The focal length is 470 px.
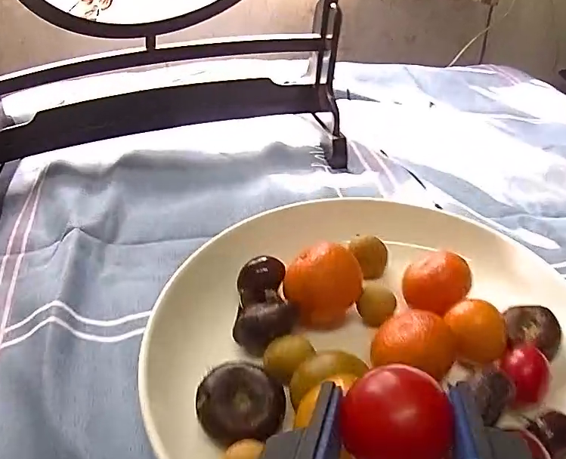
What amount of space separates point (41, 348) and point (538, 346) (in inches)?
11.28

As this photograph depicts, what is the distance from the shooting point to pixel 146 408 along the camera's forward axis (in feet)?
0.624

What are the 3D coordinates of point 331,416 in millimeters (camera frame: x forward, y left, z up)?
(101, -10, -43)

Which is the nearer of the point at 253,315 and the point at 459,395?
the point at 459,395

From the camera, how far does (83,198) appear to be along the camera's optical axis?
0.374m

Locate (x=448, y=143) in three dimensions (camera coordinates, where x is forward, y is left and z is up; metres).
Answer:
(0.495, -0.182, 0.100)

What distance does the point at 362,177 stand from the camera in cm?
42.8

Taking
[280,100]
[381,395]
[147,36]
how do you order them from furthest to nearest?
[280,100] → [147,36] → [381,395]

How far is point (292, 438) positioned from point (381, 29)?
1.190 m

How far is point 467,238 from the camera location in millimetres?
302

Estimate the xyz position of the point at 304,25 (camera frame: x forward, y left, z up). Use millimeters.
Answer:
(1088, -32, 511)

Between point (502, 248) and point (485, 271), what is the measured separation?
0.020 metres

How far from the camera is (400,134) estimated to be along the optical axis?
1.659ft

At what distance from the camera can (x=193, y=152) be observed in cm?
45.3

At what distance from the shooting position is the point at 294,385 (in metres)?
0.206

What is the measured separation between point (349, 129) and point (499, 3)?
93.8cm

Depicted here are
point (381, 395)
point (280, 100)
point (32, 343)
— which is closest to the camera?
point (381, 395)

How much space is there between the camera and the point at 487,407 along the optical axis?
0.176 meters

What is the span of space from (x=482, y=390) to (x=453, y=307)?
0.064m

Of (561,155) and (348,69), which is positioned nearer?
(561,155)

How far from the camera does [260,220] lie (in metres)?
0.303

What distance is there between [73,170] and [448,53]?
42.25 inches

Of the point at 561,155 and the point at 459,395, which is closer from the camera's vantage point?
the point at 459,395
